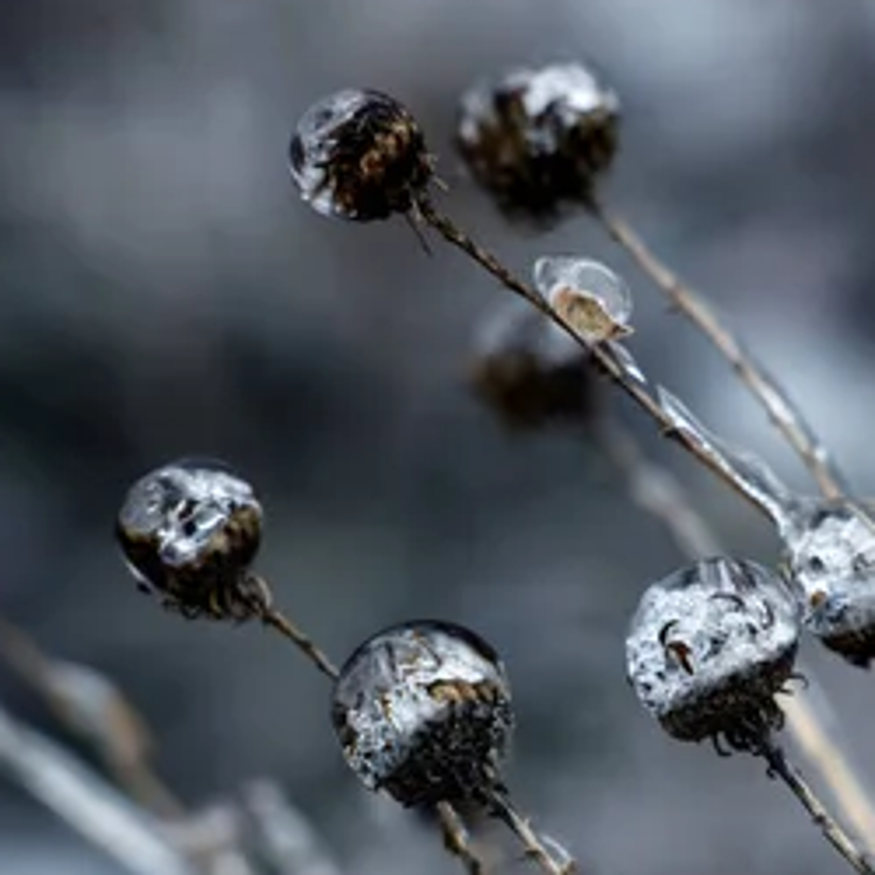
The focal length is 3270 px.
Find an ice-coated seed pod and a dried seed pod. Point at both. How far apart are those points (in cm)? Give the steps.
Ice-coated seed pod: pixel (715, 652), depth ≈ 18.7 cm
Dried seed pod: pixel (425, 715), depth ≈ 19.0 cm
Difference in the image plane ≈ 1.7 cm
Depth difference = 19.0 - 18.7 = 0.3 cm
Distance = √(difference in the image plane² + depth difference²) = √(1.7² + 0.3²) = 1.7 cm
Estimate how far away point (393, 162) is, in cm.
20.2
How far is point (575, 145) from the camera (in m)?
0.231
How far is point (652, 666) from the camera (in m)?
0.189
